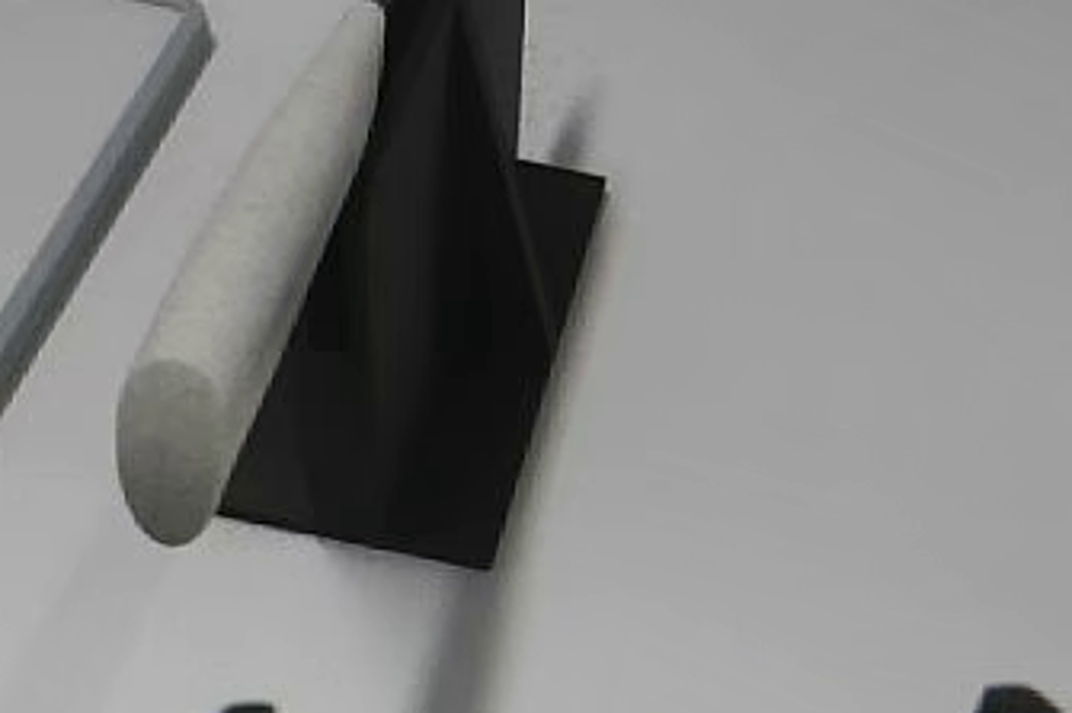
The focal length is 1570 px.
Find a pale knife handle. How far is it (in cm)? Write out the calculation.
Location: (203, 372)
Opposite edges: (196, 242), (305, 288)
Apparent size = √((305 - 196)² + (288 - 242)²) = 118 px
Actual size ≈ 2.0 cm
Distance from the camera = focal length · actual size / apparent size = 1570 · 2.0 / 118 = 26.6 cm
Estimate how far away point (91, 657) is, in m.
0.387
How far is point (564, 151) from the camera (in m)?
0.516
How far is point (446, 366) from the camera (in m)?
0.441
